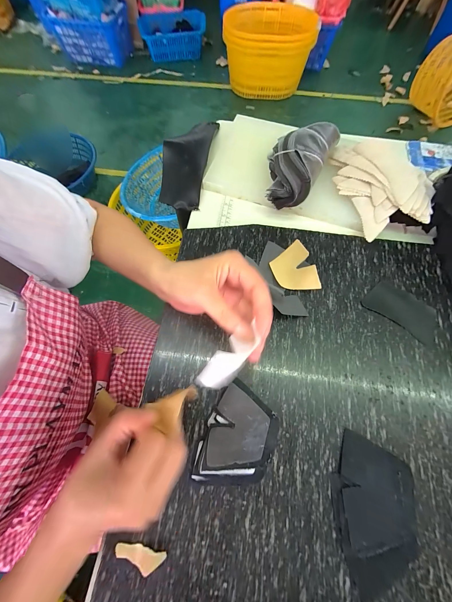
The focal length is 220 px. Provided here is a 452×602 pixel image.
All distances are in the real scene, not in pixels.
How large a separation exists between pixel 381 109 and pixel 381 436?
8.150 ft

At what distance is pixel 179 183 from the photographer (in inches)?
15.63

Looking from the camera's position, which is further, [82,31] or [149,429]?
[82,31]

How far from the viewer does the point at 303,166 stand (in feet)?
1.093

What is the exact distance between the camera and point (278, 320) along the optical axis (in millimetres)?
305

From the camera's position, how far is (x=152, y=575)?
0.690 feet

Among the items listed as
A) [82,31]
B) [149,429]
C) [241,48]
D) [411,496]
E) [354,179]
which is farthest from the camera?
[82,31]

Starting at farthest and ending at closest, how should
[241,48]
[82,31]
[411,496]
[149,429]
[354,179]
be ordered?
[82,31], [241,48], [354,179], [411,496], [149,429]

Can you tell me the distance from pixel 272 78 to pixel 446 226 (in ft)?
6.527

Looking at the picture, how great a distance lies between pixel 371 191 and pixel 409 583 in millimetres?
473

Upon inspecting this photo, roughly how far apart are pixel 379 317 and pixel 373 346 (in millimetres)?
44

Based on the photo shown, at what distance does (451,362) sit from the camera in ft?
0.936

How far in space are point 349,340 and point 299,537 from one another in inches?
8.56

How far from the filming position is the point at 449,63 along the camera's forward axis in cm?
143.9

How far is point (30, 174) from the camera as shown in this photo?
0.251m

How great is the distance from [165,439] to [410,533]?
26.1 centimetres

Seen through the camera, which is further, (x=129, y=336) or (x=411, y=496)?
(x=129, y=336)

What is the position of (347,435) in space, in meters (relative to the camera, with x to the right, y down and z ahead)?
(0.138, 0.153, 0.254)

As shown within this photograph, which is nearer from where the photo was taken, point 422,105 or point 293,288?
point 293,288

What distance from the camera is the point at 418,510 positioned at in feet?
0.750

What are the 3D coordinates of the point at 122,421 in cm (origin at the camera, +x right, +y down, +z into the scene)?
(-9.1, 10.5, 19.5)

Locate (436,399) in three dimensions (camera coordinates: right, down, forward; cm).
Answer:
(25.3, 11.8, 26.8)

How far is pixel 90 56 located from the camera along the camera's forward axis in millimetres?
1835
